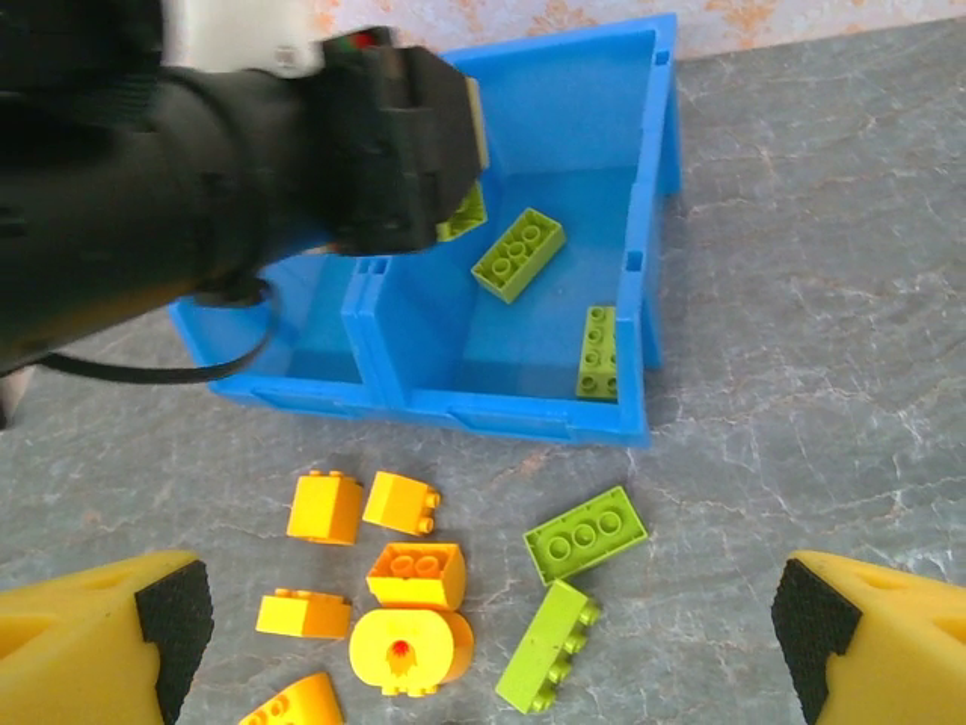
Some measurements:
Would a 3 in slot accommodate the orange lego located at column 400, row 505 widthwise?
Yep.
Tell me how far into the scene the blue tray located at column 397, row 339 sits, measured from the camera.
Approximately 34.5 cm.
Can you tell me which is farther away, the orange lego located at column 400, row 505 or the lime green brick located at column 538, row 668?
The orange lego.
